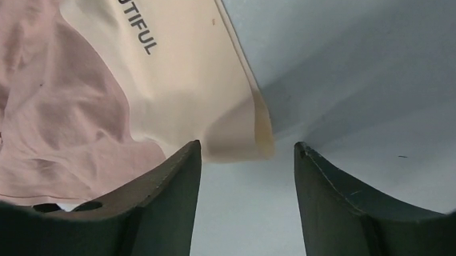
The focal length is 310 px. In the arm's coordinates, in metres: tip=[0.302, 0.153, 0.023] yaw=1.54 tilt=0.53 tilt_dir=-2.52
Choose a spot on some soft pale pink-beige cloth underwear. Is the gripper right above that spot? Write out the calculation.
Soft pale pink-beige cloth underwear: pixel (65, 146)
Spot straight below the gripper: (254, 135)
Gap right in the image ≈ -0.115 m
Gap up in the image ≈ -0.020 m
Image right, in the arm's axes = (cos(yaw), sin(yaw)) = (cos(1.54), sin(1.54)) = (0.031, 1.000)
Image up, in the arm's axes = (-sin(yaw), cos(yaw)) = (-1.000, 0.031)
Move = gap right × image right + gap up × image up = -0.115 × (0.031, 1.000) + (-0.020) × (-1.000, 0.031) = (0.016, -0.116) m
Goal = tip + move = (0.302, 0.153) + (0.016, -0.116) = (0.318, 0.037) m
Distance to move = √(0.016² + (-0.116)²) = 0.117 m
Lined up (within 0.02 m)? 0.117 ≥ 0.02, so no
